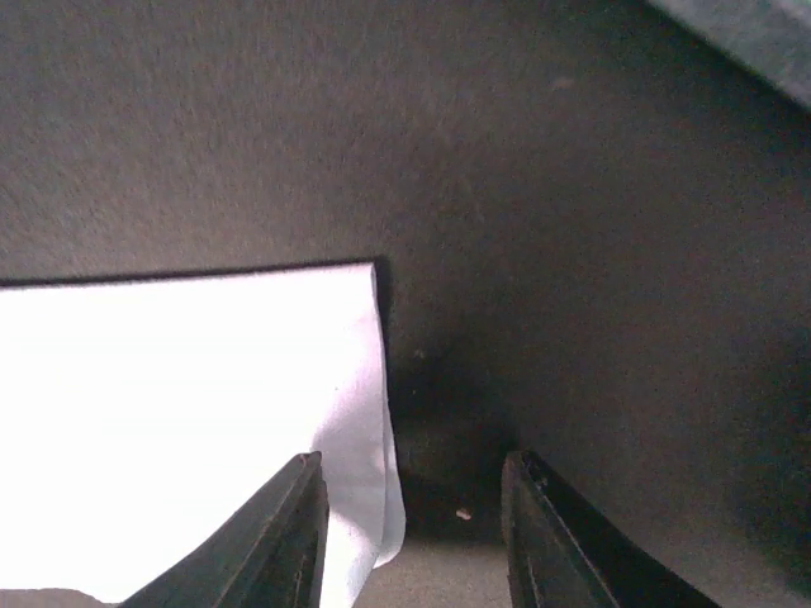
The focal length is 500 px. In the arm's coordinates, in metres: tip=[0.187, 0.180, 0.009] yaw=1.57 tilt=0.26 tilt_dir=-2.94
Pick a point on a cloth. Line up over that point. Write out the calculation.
Cloth: pixel (156, 398)
Where the gripper would land: (415, 471)
Error right in the picture ~ -0.052 m
Error up in the picture ~ 0.015 m
Picture right, in the arm's axes = (cos(yaw), sin(yaw)) = (cos(1.57), sin(1.57)) = (0.001, 1.000)
Picture up, in the arm's axes = (-sin(yaw), cos(yaw)) = (-1.000, 0.001)
Move = error right * picture right + error up * picture up = -0.052 * (0.001, 1.000) + 0.015 * (-1.000, 0.001) = (-0.015, -0.052) m
New position = tip + move = (0.187, 0.180) + (-0.015, -0.052) = (0.172, 0.128) m
Length of the move = sqrt((-0.015)**2 + (-0.052)**2) = 0.054 m
Already lined up (within 0.02 m)? 0.054 >= 0.02, so no
